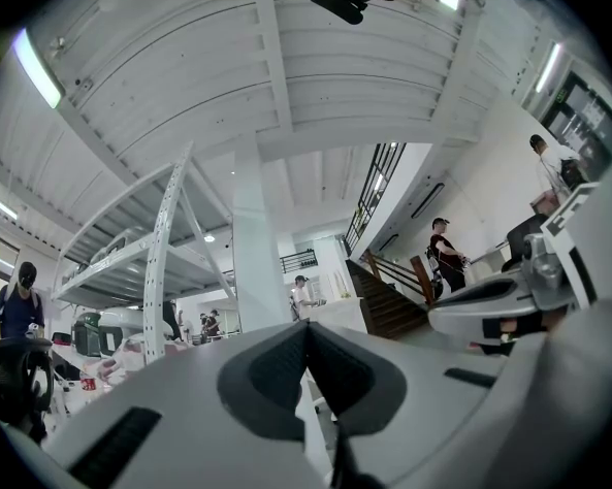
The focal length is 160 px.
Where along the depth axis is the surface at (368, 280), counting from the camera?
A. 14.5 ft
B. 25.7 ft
A

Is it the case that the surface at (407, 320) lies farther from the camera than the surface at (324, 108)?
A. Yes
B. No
A

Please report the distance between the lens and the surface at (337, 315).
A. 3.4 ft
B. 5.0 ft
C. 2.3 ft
A

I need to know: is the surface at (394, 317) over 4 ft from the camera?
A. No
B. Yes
B

